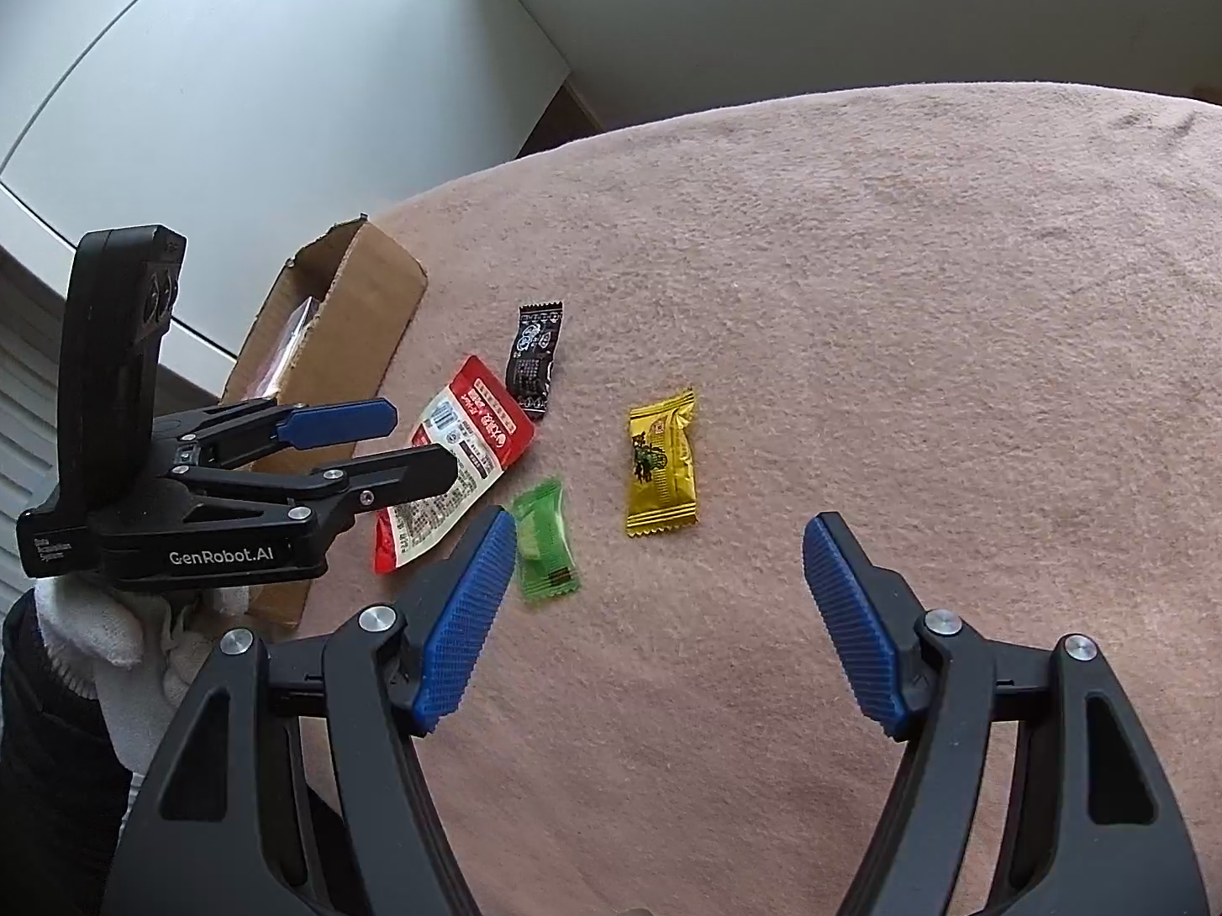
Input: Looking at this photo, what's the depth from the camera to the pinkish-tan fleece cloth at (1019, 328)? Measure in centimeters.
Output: About 13.7 cm
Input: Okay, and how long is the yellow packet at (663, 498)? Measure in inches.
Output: About 1.8 in
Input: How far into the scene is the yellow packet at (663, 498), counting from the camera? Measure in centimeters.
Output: About 16.8 cm
